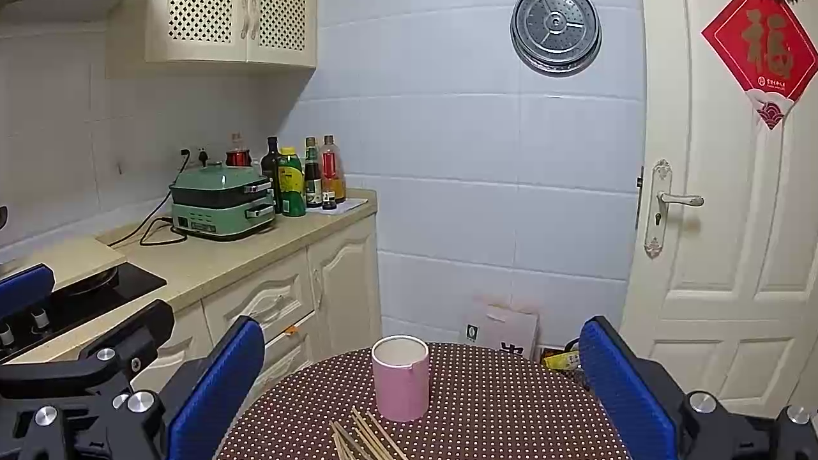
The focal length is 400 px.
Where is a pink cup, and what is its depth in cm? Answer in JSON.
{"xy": [401, 379], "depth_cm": 49.3}
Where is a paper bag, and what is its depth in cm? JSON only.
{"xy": [502, 327], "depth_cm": 119.9}
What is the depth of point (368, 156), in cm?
143.7
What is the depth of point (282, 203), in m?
1.276
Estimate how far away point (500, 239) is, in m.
1.309
